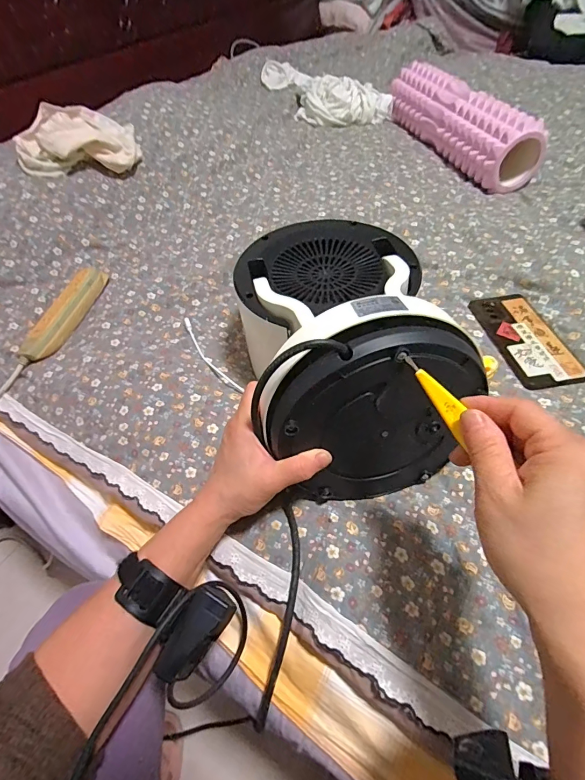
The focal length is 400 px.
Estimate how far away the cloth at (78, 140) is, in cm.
72.0
